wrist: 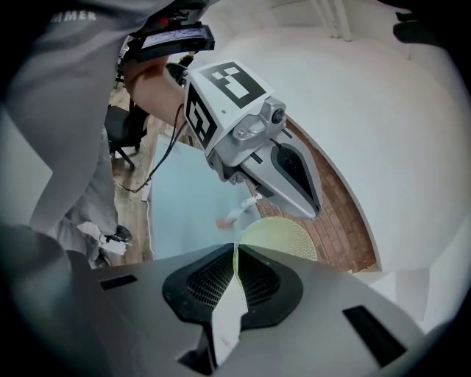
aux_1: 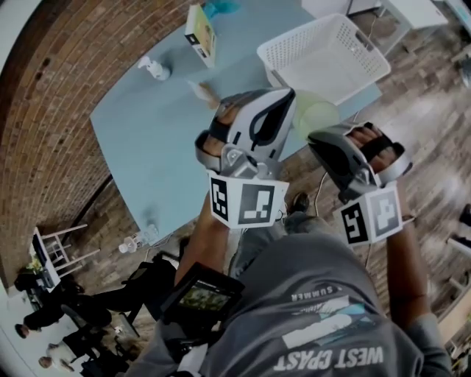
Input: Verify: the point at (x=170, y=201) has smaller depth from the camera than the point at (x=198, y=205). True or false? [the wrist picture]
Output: True.
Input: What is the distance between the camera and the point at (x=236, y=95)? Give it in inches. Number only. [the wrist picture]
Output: 3.4
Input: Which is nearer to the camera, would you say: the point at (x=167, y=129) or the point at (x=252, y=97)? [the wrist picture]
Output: point at (x=252, y=97)
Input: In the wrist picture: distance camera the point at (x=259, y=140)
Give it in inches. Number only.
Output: 4.5
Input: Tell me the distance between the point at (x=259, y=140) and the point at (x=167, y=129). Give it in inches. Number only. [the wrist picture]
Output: 24.8
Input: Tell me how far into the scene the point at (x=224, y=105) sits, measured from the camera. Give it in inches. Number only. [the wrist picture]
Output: 3.2
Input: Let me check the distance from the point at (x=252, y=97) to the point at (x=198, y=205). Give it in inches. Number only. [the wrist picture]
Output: 20.4
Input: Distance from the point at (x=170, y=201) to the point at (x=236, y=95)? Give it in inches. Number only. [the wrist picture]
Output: 18.6
